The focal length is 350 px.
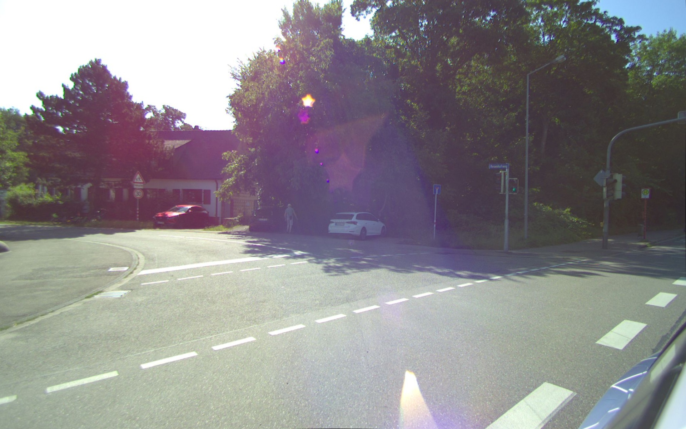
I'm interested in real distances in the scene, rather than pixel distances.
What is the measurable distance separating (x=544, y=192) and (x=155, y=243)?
2593cm

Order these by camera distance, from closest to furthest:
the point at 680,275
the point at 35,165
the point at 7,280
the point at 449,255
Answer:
the point at 7,280
the point at 680,275
the point at 449,255
the point at 35,165

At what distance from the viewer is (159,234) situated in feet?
55.5

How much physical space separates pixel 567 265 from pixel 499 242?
605 centimetres

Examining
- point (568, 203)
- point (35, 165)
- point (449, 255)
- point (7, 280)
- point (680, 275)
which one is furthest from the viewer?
point (568, 203)

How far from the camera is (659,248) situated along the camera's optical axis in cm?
1617

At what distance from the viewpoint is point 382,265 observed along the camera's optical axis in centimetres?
925

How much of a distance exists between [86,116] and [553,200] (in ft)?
108

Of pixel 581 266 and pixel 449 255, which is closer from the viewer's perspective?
pixel 581 266

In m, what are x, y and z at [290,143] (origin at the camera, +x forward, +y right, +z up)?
(19.52, -2.62, 3.56)

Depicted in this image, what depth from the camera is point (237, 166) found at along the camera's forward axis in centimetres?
2080

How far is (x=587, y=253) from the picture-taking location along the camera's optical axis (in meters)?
14.0

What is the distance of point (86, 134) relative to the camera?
22.9 meters

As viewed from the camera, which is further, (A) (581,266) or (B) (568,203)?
(B) (568,203)

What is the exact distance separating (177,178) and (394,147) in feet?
61.8

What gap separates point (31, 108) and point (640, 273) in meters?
32.1

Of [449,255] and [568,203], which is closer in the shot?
[449,255]

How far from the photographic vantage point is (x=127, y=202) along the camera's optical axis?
27.2 m

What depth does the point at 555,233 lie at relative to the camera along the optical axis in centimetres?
1989

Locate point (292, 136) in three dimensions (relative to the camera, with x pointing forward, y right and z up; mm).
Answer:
(18076, -2362, 3644)

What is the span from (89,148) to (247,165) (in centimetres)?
1097

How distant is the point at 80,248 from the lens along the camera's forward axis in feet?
38.1

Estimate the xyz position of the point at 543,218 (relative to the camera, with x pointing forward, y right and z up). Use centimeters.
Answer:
(2183, 1262, -48)
